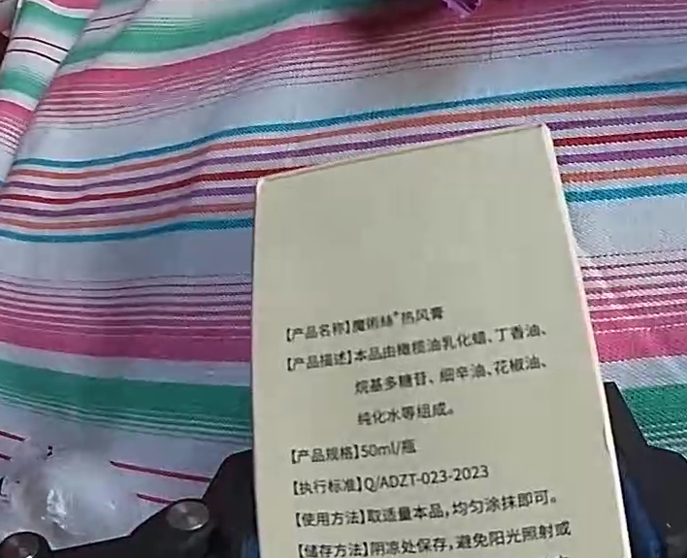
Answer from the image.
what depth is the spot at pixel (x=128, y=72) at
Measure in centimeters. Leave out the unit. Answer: 21.4
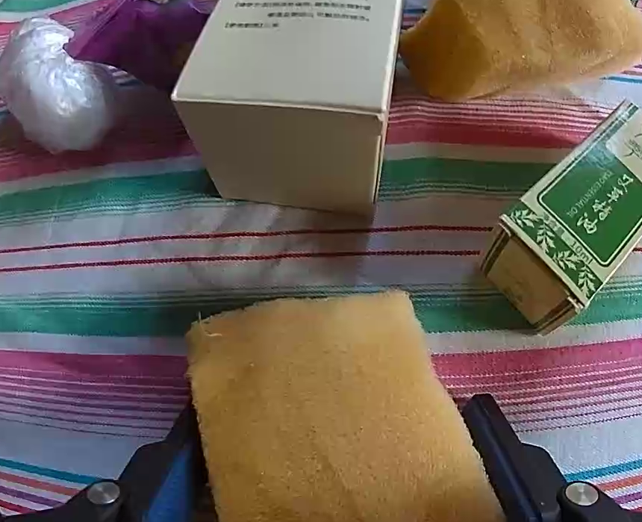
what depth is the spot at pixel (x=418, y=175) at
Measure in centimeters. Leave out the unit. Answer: 14.4
